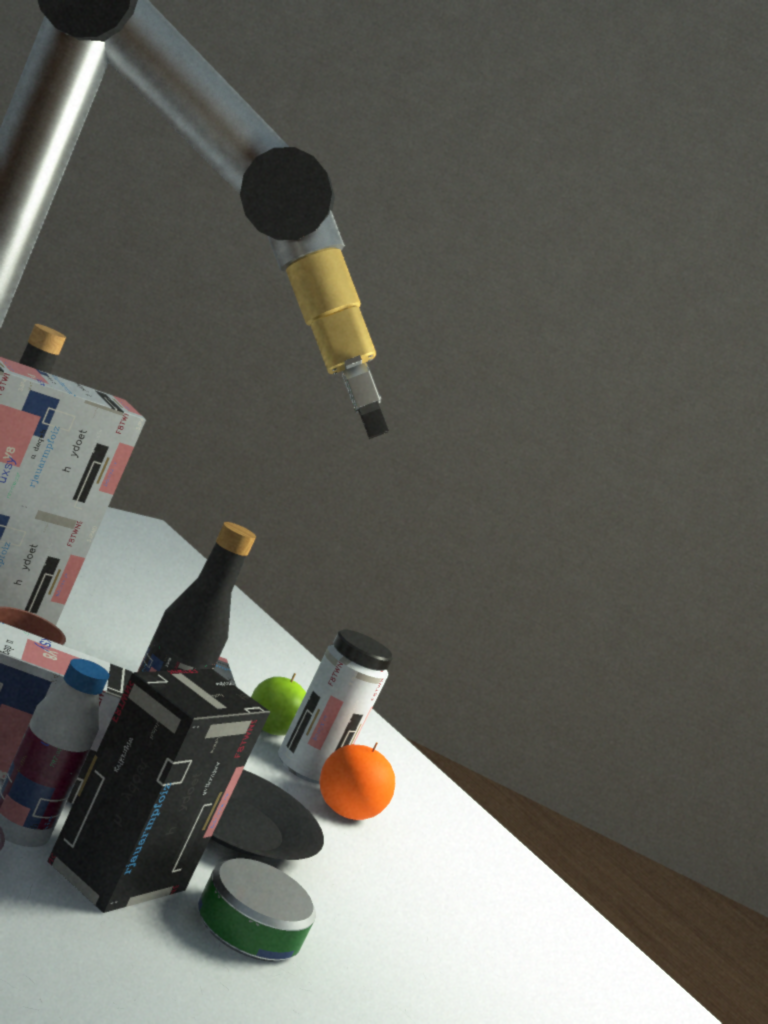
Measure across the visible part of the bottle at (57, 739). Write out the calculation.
True size ≈ 14.3 cm
Opposite edges: (11, 842), (93, 662)
Apparent size = √((93 - 11)² + (842 - 662)²) = 198 px
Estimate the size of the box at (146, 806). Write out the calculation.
True size ≈ 18.7 cm
Opposite edges: (98, 908), (212, 669)
Apparent size = √((212 - 98)² + (908 - 669)²) = 265 px
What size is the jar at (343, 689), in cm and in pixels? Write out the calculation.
True size ≈ 15.3 cm
Opposite edges: (301, 778), (369, 637)
Apparent size = √((369 - 301)² + (778 - 637)²) = 157 px
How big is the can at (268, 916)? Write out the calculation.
True size ≈ 8.2 cm
Opposite edges: (206, 885), (306, 935)
Apparent size = √((306 - 206)² + (935 - 885)²) = 112 px
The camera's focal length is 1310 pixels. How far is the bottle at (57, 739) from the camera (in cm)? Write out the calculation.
Distance = focal length × true size / apparent size = 1310 × 14.3 / 198 = 94.6 cm
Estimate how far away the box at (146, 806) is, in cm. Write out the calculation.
Distance = focal length × true size / apparent size = 1310 × 18.7 / 265 = 92.4 cm
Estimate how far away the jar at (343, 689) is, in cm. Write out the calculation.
Distance = focal length × true size / apparent size = 1310 × 15.3 / 157 = 127.7 cm
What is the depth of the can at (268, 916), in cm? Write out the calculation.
Distance = focal length × true size / apparent size = 1310 × 8.2 / 112 = 95.9 cm
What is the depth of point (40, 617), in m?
1.14
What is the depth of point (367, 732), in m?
1.51
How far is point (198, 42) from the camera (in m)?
3.42
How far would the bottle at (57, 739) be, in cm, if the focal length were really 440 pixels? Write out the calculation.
Distance = focal length × true size / apparent size = 440 × 14.3 / 198 = 31.8 cm
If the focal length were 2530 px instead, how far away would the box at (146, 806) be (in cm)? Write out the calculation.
Distance = focal length × true size / apparent size = 2530 × 18.7 / 265 = 178.5 cm
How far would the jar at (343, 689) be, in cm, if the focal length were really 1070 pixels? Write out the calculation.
Distance = focal length × true size / apparent size = 1070 × 15.3 / 157 = 104.3 cm
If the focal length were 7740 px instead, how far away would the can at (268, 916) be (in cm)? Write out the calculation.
Distance = focal length × true size / apparent size = 7740 × 8.2 / 112 = 566.7 cm
